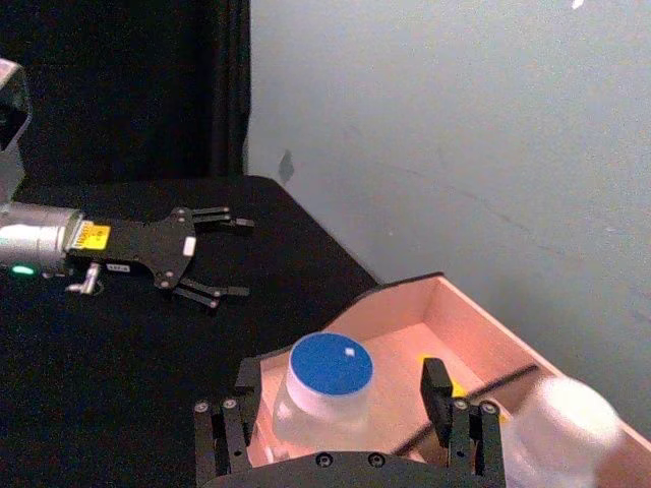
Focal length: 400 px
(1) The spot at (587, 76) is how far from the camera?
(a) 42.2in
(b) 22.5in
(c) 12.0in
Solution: c
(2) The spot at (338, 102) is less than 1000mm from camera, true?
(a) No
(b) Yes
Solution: b
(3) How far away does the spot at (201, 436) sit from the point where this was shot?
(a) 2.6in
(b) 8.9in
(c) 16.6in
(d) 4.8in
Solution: d
